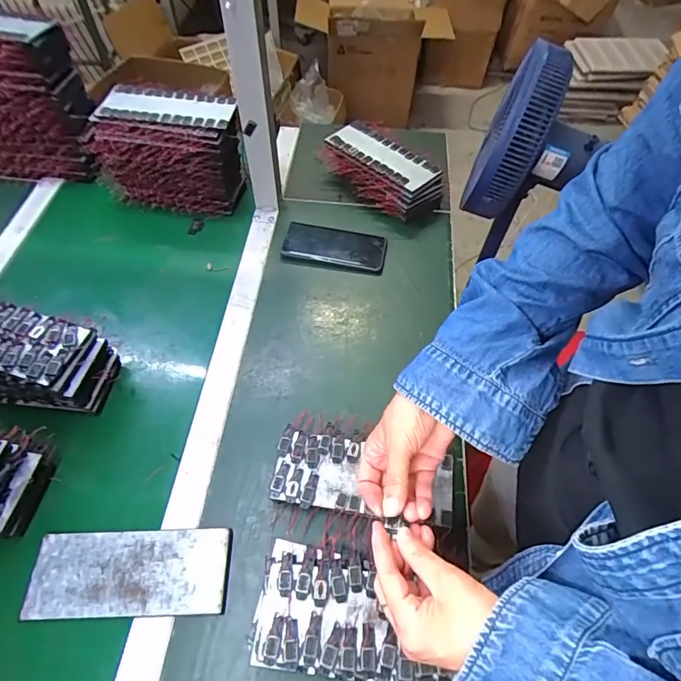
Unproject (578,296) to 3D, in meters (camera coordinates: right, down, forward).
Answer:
(0.204, -0.037, 0.388)

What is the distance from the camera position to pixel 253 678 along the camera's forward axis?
16.90 inches

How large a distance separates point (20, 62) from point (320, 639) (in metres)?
0.84

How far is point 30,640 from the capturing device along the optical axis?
1.451 feet

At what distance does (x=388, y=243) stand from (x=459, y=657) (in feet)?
1.87

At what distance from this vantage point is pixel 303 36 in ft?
6.10

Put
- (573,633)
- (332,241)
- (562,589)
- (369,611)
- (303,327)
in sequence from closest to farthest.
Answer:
(573,633) < (562,589) < (369,611) < (303,327) < (332,241)

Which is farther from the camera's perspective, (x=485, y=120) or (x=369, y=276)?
(x=485, y=120)

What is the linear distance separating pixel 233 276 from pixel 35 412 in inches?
12.56

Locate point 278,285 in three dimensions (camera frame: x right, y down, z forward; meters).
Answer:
(-0.093, -0.083, 0.682)

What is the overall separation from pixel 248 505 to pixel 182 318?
0.28 m

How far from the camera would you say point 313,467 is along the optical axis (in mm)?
516

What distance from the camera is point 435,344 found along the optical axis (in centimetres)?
41.2

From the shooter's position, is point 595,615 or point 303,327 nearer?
point 595,615

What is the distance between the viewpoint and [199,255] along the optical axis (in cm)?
73.2

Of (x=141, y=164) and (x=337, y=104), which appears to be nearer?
(x=141, y=164)

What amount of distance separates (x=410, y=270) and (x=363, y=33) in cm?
155.7

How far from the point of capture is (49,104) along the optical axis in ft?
2.28

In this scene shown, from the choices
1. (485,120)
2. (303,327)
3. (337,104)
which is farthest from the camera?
(485,120)

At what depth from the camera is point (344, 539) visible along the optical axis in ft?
1.60

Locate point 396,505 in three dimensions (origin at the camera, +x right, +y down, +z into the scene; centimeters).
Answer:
(4.7, 14.0, 38.5)

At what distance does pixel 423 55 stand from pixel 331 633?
232.4cm

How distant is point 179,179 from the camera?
28.61 inches
